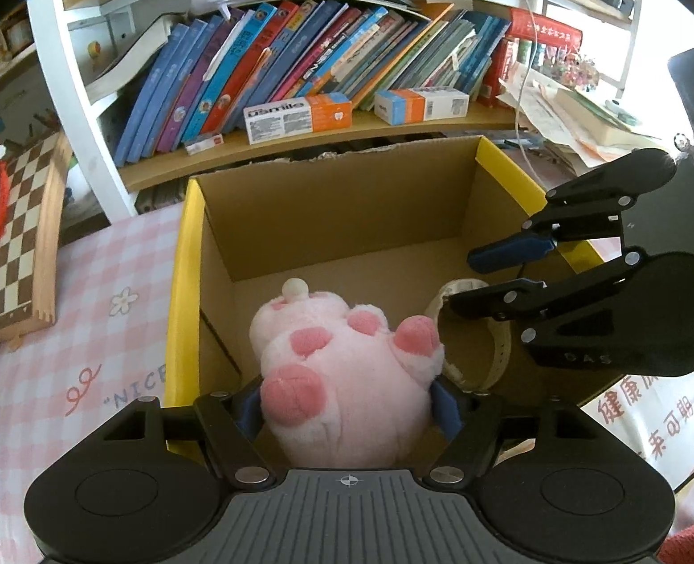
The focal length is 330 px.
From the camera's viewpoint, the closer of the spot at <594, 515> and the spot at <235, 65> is the spot at <594, 515>.
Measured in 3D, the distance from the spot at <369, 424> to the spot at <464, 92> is 559 millimeters.
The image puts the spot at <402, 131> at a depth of 438 millimeters.
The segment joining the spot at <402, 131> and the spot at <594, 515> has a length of 479 millimeters.
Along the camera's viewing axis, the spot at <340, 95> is 422 millimeters out.
